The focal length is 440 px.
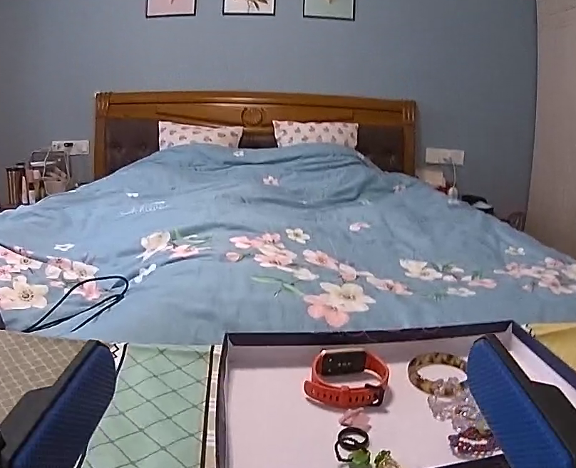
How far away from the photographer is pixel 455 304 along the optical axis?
2.358 ft

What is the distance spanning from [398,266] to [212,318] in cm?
53.4

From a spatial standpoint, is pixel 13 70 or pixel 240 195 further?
pixel 13 70

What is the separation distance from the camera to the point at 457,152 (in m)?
2.481

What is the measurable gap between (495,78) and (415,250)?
6.180 feet

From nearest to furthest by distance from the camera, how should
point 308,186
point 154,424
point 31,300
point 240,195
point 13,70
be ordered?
point 154,424, point 31,300, point 240,195, point 308,186, point 13,70

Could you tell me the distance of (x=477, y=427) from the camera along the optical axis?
29.1 centimetres

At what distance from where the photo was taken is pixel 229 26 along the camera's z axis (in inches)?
88.36

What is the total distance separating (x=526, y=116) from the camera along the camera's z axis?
244.2 cm

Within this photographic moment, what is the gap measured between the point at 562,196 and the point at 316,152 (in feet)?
4.850

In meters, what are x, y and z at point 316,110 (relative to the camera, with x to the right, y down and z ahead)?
(0.155, -0.661, 2.293)

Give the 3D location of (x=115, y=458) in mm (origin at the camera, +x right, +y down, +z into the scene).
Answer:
(-116, 152, 253)

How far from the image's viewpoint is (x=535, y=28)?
229.6cm

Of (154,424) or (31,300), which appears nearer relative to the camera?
(154,424)

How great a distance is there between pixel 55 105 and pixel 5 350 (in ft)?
7.880

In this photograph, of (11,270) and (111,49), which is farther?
(111,49)

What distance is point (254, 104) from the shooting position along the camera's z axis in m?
2.294

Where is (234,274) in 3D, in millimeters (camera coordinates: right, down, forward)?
(-86, 66, 711)

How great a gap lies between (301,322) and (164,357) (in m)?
0.254

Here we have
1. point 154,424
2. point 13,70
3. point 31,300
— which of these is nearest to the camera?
point 154,424

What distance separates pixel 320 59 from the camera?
7.602 feet

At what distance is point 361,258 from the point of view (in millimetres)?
1005

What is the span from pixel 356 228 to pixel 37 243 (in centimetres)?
88.6
